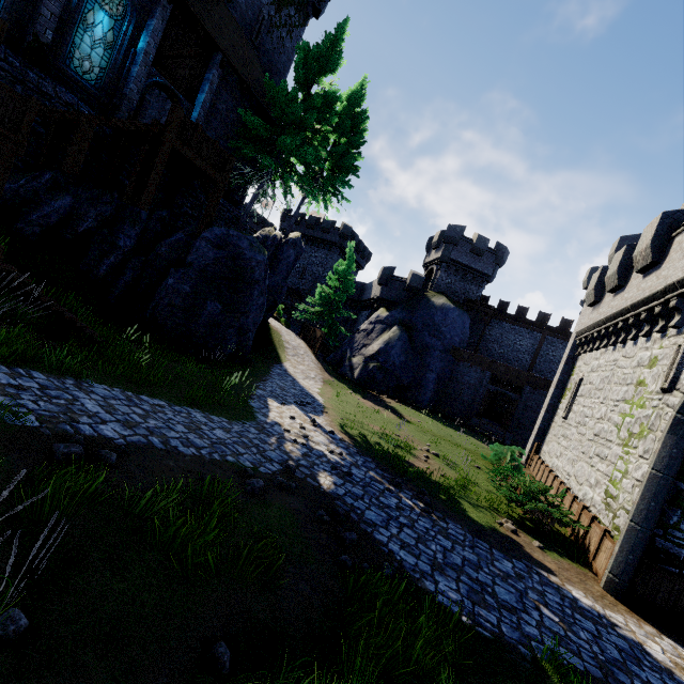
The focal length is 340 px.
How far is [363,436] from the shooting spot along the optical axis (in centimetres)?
1353

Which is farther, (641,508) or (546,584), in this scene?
(641,508)

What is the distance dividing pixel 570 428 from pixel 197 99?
23617mm

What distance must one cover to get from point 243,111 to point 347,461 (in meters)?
16.9

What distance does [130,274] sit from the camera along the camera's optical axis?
14914 mm

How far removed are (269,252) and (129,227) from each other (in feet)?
28.3

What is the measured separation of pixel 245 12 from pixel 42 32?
45.8 feet

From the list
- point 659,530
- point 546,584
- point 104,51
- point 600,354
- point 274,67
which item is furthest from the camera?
point 274,67

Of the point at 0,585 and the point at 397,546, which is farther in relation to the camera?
the point at 397,546

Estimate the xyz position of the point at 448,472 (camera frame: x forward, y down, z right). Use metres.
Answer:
(13.04, 4.99, 4.05)

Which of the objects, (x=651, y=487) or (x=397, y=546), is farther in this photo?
(x=651, y=487)

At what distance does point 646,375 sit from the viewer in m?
10.9

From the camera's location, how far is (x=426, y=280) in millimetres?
38062

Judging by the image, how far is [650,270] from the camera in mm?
12430

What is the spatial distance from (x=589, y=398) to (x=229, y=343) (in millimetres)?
16872

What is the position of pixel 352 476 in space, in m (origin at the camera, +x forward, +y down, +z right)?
(9.16, 3.59, 0.27)

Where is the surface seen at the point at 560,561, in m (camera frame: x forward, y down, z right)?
(8.91, 5.72, 5.70)

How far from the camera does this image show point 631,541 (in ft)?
26.5

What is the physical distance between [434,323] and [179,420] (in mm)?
26391

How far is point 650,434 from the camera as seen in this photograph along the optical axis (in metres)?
9.27

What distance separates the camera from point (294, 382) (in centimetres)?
1912

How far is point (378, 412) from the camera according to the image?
18.6 m

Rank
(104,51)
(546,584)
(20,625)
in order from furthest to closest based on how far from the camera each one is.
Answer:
(104,51)
(546,584)
(20,625)
